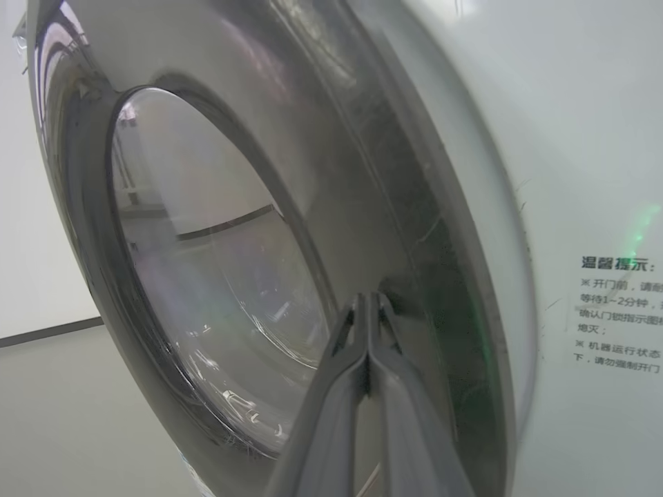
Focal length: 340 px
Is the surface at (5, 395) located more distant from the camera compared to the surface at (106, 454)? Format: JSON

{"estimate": true}

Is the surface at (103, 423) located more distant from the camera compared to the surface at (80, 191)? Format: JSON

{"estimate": true}

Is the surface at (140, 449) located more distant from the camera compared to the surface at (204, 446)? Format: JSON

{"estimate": true}

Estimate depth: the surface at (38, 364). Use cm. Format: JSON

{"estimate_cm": 124.8}

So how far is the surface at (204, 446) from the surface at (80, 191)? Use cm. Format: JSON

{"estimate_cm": 27.8}

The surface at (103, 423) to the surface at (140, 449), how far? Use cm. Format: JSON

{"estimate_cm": 18.4}

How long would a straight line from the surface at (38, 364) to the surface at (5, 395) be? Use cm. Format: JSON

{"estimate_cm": 15.9}

